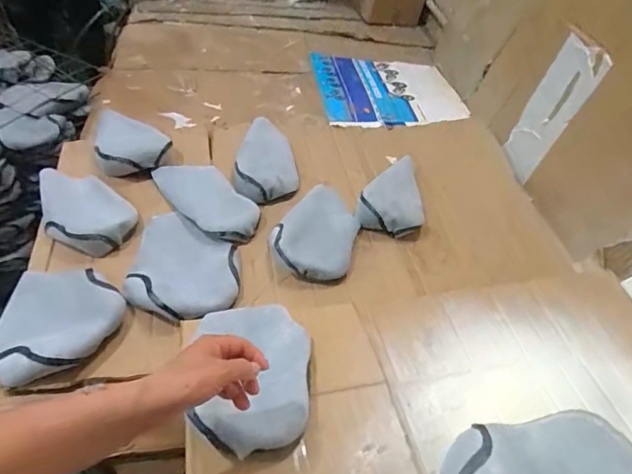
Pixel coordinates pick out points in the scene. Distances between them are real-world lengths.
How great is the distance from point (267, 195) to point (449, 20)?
1.114 meters

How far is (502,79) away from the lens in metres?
1.321

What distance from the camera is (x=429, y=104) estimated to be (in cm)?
147.0

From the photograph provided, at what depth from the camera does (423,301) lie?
785mm

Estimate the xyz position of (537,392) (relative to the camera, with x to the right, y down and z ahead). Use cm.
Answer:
(33.0, 23.2, 65.6)

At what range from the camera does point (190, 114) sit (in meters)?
1.296

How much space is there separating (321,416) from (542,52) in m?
1.124

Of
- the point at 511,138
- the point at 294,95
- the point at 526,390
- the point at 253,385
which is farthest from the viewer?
the point at 294,95

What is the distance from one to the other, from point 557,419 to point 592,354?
221 mm

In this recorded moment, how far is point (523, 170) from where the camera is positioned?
119.3 centimetres

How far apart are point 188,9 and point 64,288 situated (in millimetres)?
1323

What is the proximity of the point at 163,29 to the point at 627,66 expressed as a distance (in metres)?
1.498

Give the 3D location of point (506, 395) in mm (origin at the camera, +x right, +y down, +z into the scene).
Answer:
(282, 235, 652)

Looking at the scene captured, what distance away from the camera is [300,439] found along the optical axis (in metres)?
0.572

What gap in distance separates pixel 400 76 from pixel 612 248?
948 mm

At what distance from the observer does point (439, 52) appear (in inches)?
64.77

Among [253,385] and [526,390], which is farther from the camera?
[526,390]

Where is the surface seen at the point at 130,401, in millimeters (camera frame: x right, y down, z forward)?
(-160, 142, 382)

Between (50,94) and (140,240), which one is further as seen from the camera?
(50,94)

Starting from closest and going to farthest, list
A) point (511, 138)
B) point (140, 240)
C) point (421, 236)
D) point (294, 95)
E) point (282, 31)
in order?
1. point (140, 240)
2. point (421, 236)
3. point (511, 138)
4. point (294, 95)
5. point (282, 31)

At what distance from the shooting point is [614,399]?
657mm

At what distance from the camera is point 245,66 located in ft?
4.667

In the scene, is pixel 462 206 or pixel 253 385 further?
pixel 462 206
